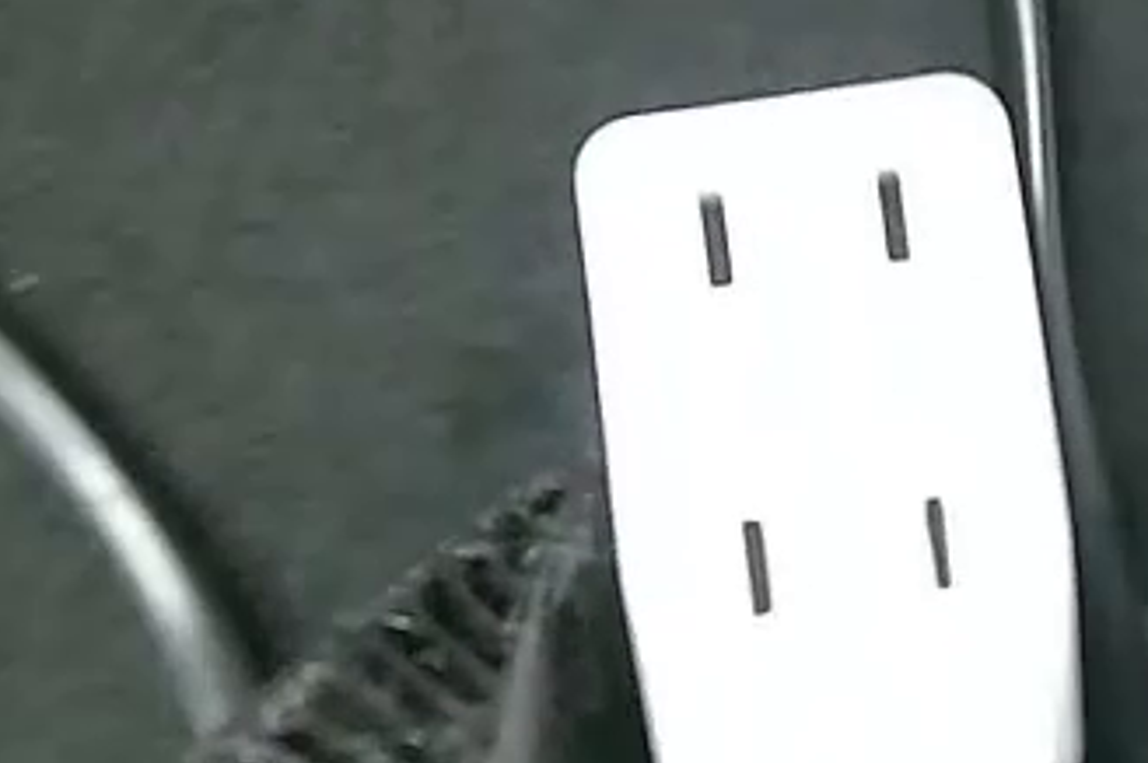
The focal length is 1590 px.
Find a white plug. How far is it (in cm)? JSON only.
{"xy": [834, 467], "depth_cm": 10.6}
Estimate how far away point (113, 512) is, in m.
0.12
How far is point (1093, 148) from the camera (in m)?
0.12
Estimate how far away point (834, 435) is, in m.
0.11
